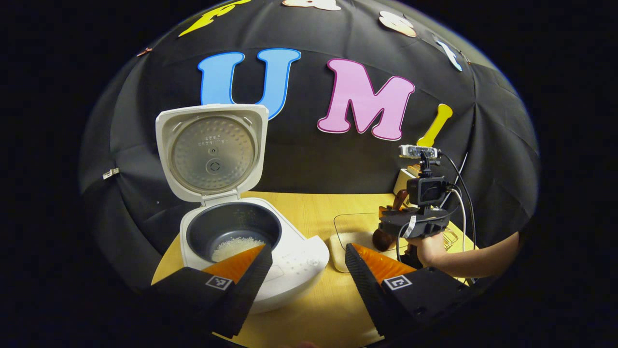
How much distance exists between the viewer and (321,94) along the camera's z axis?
1.349ft

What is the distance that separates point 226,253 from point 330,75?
0.634 metres

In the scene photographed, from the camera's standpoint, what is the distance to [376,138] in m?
0.538

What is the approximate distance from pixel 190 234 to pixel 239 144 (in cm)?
24.5

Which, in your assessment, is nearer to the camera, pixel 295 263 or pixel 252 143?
pixel 295 263

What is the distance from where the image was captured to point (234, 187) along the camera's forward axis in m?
0.365

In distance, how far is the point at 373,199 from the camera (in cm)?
72.1

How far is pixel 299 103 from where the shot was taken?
425 mm

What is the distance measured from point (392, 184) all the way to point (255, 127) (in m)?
0.719

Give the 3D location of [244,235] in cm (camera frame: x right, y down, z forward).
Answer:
(-17.6, 17.7, 37.5)

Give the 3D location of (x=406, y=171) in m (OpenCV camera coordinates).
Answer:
(0.496, -0.040, 0.668)

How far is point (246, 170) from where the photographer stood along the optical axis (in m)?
0.362

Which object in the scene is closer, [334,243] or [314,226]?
[334,243]

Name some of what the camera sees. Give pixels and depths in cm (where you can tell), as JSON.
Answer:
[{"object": "white rice cooker", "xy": [294, 261], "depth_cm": 17.9}, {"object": "clear shallow tray", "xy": [355, 227]}, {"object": "light wooden table", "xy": [309, 212], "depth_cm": 58.7}, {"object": "dark inner pot", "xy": [231, 227], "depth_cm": 36.6}]

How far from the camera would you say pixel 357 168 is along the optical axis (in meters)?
0.631

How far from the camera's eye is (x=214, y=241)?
31.1 centimetres

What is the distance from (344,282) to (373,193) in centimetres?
56.5

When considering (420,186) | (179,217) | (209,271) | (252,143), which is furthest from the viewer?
(179,217)
